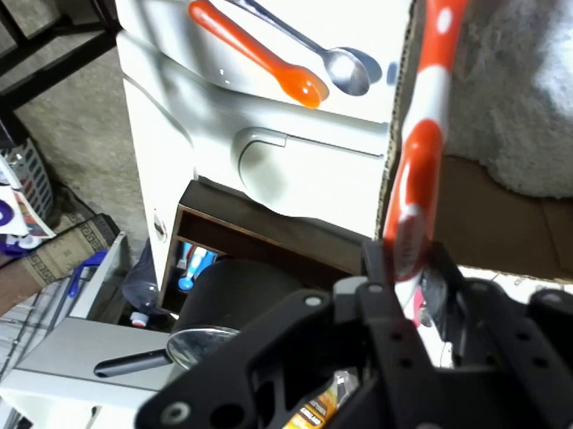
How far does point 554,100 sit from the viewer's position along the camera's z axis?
0.320 m

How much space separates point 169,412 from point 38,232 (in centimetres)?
224.8

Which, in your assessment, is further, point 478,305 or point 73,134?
point 73,134

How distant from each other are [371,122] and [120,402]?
1555 millimetres

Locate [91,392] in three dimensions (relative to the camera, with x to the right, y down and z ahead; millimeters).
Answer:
(-710, 655, 1677)

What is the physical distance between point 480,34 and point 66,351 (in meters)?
1.940

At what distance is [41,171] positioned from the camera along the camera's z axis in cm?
204.7

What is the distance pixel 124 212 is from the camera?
7.440 feet

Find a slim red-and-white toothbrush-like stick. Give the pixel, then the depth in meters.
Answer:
(421, 161), 0.140 meters

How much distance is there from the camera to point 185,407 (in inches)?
3.35

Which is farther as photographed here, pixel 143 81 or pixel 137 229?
pixel 137 229

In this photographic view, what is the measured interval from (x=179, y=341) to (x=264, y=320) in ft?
1.709

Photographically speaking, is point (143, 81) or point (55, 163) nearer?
point (143, 81)

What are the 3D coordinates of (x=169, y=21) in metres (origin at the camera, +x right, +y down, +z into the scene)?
(-0.128, -0.214, 0.500)

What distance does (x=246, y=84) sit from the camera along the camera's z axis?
498 millimetres

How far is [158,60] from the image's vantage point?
1.818 feet

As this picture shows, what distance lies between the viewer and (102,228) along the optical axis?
2.299m

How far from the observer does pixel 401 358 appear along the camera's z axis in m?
0.089
